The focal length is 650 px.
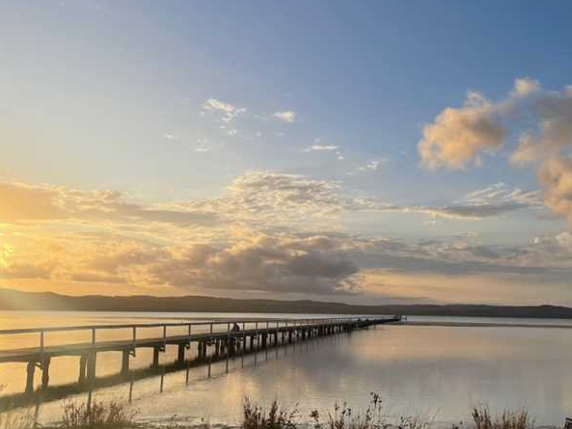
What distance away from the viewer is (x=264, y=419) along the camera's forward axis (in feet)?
34.3

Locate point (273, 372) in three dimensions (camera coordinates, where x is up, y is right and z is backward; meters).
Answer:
(-9.13, -0.71, -37.44)

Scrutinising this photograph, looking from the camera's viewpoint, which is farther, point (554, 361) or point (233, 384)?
point (554, 361)

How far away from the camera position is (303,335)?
235ft

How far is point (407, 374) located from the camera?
122 feet

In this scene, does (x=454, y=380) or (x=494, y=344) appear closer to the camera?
(x=454, y=380)

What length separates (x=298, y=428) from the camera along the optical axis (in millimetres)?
18423

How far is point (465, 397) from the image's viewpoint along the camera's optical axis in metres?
27.7

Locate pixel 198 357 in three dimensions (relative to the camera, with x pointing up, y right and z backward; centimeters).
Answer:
(-952, -582, -4362)

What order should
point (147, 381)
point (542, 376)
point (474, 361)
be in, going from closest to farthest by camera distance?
point (147, 381), point (542, 376), point (474, 361)

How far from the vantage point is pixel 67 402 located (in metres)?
23.0

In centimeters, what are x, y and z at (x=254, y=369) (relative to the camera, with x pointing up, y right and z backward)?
(-929, -189, -3892)

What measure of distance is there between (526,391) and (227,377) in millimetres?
15106

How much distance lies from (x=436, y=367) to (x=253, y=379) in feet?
45.6

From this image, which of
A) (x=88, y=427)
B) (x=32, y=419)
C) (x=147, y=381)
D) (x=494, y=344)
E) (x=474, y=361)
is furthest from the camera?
(x=494, y=344)

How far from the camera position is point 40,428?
1359cm

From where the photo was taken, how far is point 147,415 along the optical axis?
69.2 ft

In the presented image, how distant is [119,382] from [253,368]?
11010 millimetres

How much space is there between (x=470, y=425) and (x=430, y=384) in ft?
42.6

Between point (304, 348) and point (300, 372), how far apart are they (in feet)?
69.1

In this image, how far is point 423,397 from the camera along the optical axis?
27.5m

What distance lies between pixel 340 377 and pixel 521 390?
31.7 feet

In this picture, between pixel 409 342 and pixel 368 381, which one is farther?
pixel 409 342
